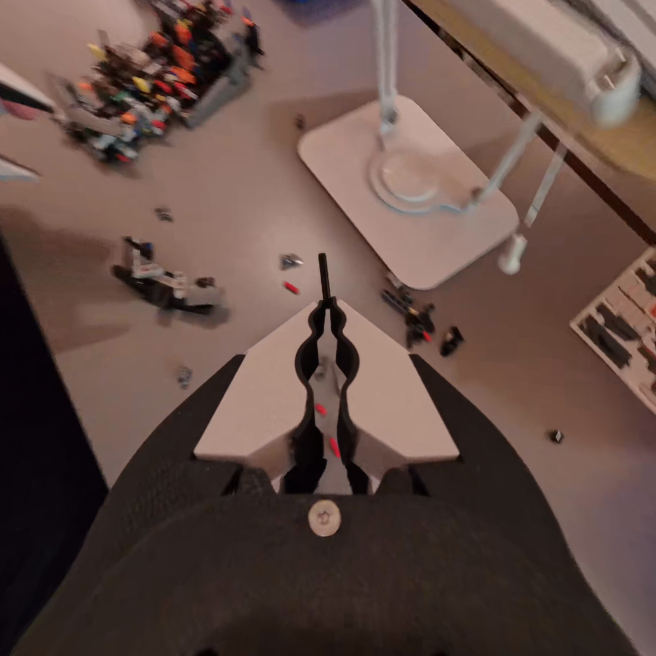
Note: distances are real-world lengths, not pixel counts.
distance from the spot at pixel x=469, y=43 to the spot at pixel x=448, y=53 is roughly 322 millimetres
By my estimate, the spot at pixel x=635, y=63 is 112 millimetres from the camera.
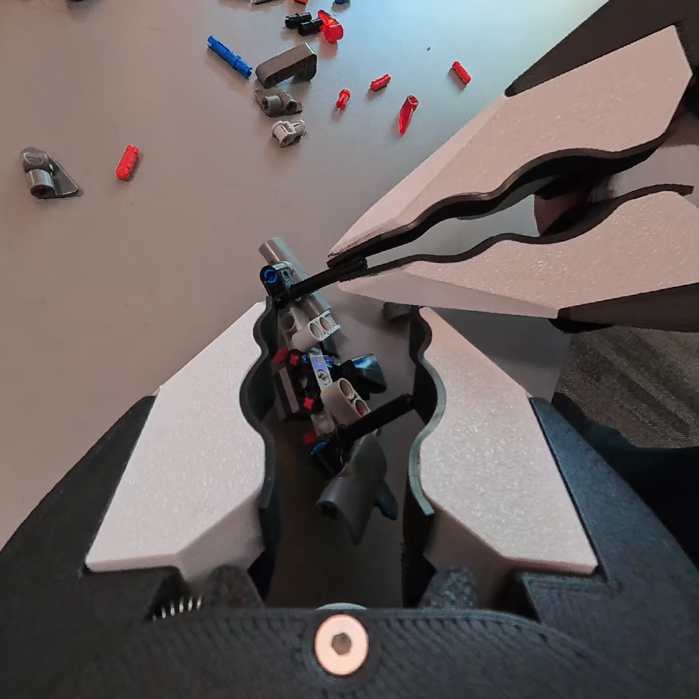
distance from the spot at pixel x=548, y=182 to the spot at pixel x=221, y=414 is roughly 119 millimetres
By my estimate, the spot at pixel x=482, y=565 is 64 millimetres from the camera.
